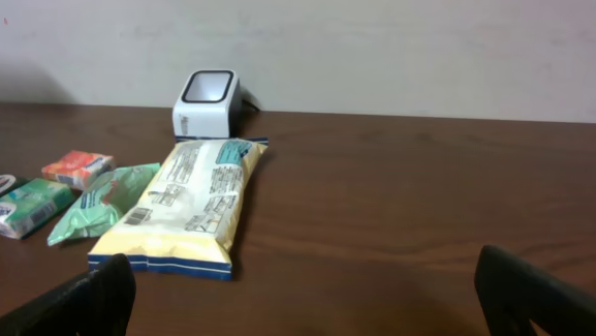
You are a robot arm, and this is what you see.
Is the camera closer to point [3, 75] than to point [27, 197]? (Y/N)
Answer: N
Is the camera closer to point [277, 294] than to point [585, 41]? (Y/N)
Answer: Y
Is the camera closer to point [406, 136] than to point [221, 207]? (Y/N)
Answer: N
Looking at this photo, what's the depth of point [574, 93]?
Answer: 52.3 centimeters
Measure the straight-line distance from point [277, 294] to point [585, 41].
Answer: 56.1 centimeters
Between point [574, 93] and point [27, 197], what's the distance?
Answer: 77.2 centimeters
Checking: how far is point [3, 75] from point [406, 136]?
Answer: 81.1 centimeters
